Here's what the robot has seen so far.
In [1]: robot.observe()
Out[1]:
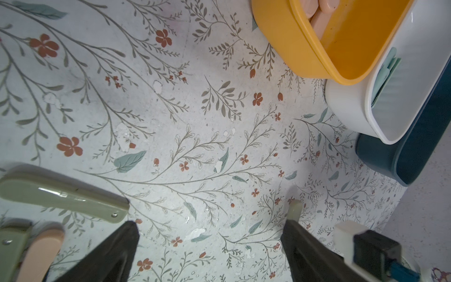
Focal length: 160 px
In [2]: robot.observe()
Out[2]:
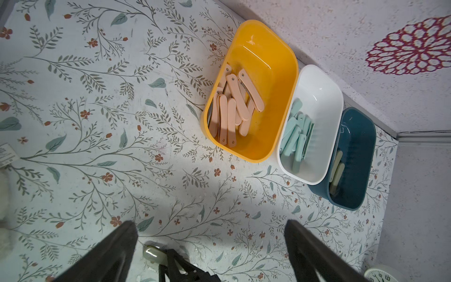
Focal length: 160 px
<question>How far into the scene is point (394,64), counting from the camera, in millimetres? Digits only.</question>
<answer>390</answer>
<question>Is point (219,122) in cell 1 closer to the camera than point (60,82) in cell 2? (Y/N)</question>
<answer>Y</answer>
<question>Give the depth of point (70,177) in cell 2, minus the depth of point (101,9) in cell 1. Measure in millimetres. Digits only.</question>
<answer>132</answer>
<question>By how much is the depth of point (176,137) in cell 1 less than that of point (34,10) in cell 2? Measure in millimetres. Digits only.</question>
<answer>64</answer>
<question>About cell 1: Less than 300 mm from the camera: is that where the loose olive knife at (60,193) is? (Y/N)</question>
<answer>Y</answer>
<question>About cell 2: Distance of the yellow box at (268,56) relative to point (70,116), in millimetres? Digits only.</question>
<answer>404</answer>
